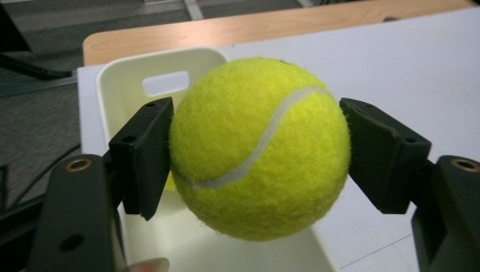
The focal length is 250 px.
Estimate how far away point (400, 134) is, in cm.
7.7
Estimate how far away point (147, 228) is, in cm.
20.5
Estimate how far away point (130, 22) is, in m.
1.485
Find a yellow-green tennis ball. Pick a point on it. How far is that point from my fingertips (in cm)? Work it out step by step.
Where the fingertips would meet: at (250, 125), depth ≈ 10.8 cm
Yellow-green tennis ball: at (260, 138), depth ≈ 7.5 cm
Ahead = object depth − fingertip depth = 7.5 − 10.8 = -3.3 cm
Right of the fingertips ≈ 0.2 cm
Down from the fingertips ≈ 0.5 cm
Straight-line distance = √(ahead² + right² + down²) = √((-3.3)² + 0.2² + 0.5²) = 3.3 cm
